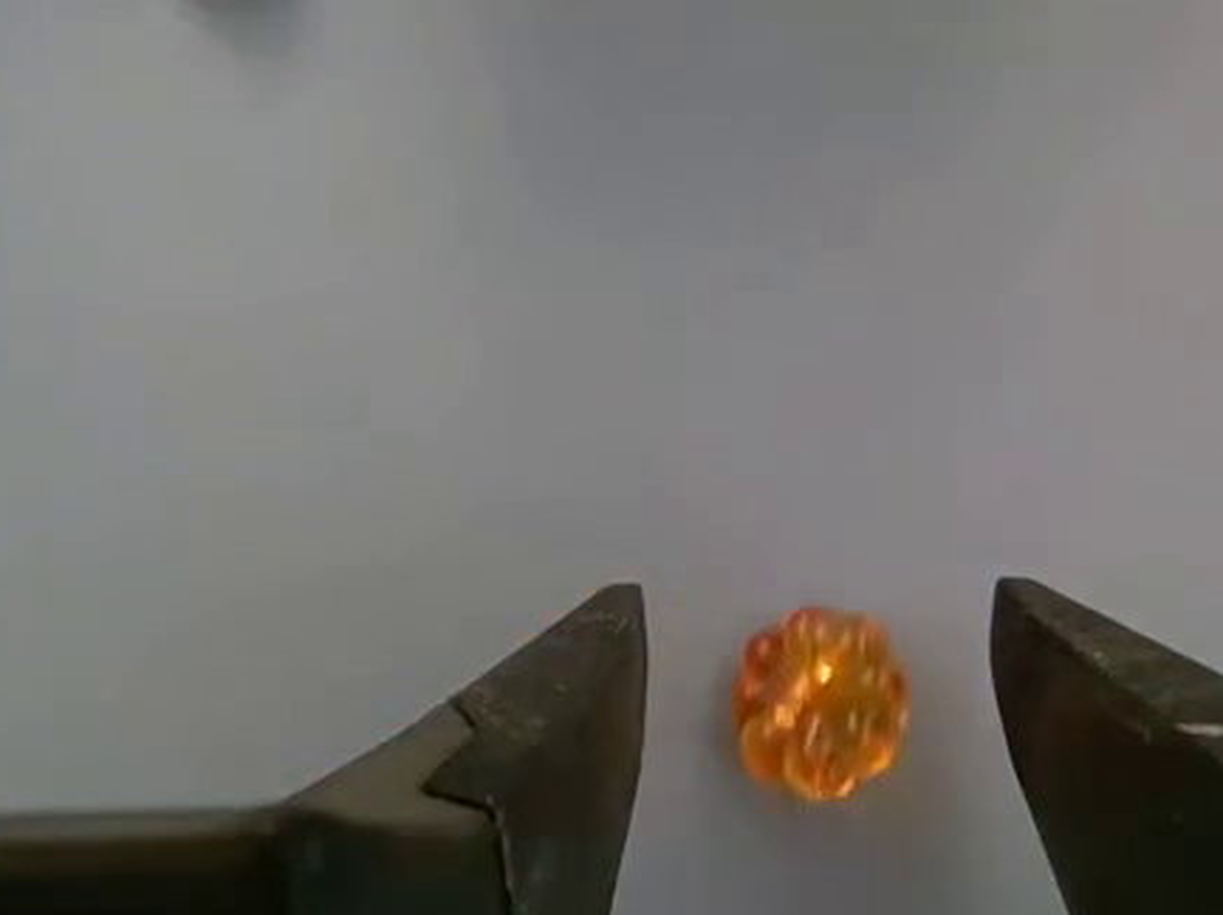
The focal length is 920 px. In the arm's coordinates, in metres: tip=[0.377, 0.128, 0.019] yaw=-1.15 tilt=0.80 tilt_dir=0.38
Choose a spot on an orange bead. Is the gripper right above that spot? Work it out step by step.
Orange bead: pixel (823, 684)
Going straight down, the gripper lands at: (795, 667)
Error right in the picture ≈ 0.003 m
Error up in the picture ≈ -0.003 m
Picture right, in the arm's axes = (cos(yaw), sin(yaw)) = (cos(-1.15), sin(-1.15)) = (0.408, -0.913)
Picture up, in the arm's axes = (-sin(yaw), cos(yaw)) = (0.913, 0.408)
Move = error right × picture right + error up × picture up = 0.003 × (0.408, -0.913) + (-0.003) × (0.913, 0.408) = (-0.002, -0.004) m
New position = tip + move = (0.377, 0.128) + (-0.002, -0.004) = (0.375, 0.124) m
Distance to move = √((-0.002)² + (-0.004)²) = 0.004 m
Lined up (within 0.02 m)? 0.004 < 0.02, so yes
